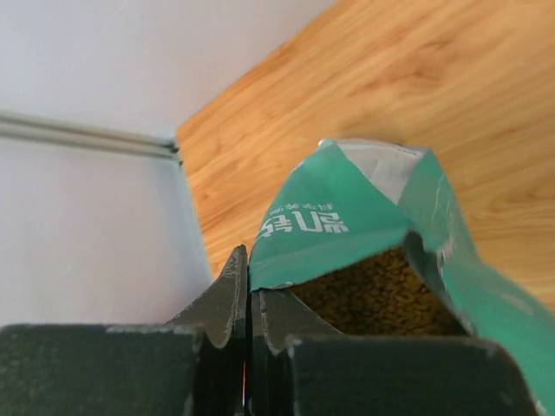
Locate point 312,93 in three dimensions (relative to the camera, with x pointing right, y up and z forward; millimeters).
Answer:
(48, 162, 533)

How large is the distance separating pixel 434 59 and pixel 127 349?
486 millimetres

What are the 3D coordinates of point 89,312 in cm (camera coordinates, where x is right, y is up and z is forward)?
(-27.0, -15.0, 51.8)

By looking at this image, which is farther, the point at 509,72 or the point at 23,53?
the point at 23,53

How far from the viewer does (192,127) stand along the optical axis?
26.78 inches

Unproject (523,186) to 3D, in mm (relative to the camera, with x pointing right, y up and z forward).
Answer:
(246, 21, 390)

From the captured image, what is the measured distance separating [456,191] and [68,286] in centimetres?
51.7

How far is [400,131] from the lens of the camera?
0.46 metres

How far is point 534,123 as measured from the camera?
0.39 meters

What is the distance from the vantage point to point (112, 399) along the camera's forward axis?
29 millimetres

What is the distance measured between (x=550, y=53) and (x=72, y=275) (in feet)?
2.06

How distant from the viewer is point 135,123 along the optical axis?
0.65 metres

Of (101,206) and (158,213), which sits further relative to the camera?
(158,213)

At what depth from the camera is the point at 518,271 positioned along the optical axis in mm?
392

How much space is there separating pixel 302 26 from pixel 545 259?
0.42 meters

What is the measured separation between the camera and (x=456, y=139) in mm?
427

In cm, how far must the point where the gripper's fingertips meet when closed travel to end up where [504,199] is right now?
35.2

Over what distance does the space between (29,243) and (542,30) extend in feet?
2.12

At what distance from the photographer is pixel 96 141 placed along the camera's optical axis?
0.62m

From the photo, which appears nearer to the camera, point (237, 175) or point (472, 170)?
point (472, 170)

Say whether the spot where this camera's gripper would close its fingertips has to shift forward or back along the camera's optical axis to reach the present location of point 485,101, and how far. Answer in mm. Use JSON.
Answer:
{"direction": "forward", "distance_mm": 262}

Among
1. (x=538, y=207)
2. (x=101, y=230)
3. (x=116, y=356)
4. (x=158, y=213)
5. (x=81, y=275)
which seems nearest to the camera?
(x=116, y=356)

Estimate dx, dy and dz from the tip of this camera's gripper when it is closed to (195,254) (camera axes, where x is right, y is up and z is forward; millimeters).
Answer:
(-147, -70, 560)

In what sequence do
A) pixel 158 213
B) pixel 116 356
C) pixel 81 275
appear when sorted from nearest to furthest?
pixel 116 356, pixel 81 275, pixel 158 213

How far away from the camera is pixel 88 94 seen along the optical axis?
21.04 inches

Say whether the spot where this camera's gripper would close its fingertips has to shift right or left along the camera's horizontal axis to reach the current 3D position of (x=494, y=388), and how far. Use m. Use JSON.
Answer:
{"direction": "right", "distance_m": 0.030}

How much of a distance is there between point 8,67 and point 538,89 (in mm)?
595
